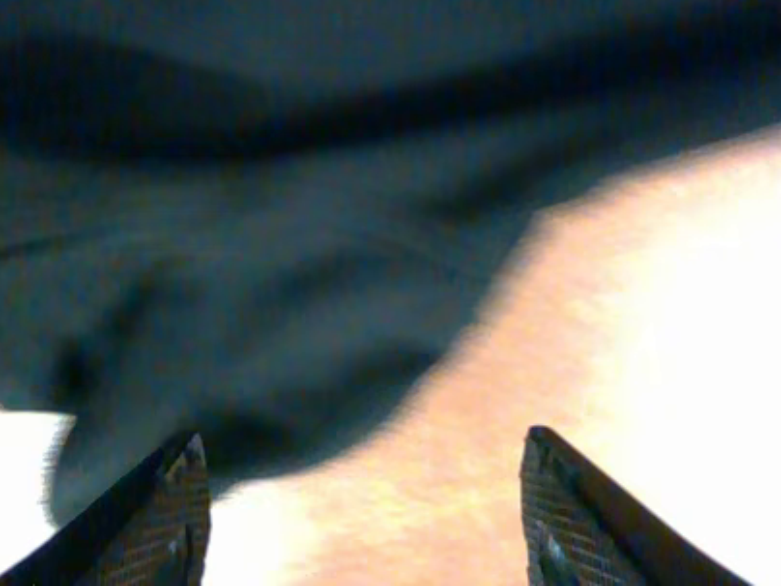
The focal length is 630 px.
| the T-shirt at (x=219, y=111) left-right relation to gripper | left |
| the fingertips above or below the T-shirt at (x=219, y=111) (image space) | below |
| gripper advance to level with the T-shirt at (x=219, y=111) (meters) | 0.102 |
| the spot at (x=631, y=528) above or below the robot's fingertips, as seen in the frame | below |
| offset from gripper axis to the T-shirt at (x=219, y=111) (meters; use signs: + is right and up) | [-0.041, 0.027] |
